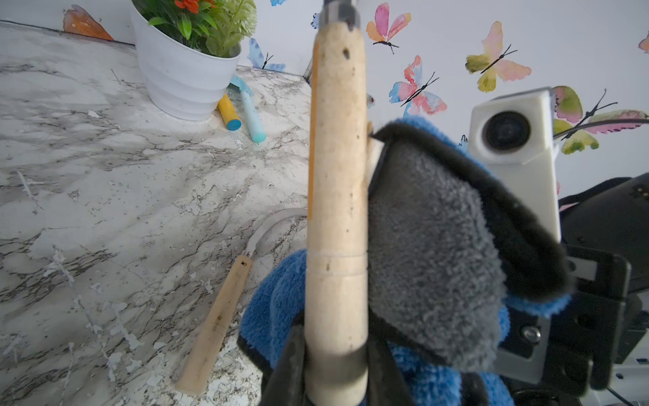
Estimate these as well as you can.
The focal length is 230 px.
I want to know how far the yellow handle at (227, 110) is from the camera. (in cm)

~38.8 cm

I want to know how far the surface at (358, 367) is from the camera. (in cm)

~7.0 cm

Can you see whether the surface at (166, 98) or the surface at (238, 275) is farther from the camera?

the surface at (166, 98)

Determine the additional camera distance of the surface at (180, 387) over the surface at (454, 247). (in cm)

~12.3 cm

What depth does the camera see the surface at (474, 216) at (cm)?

~6.5 cm

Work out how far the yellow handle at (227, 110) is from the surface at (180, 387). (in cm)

~35.8 cm

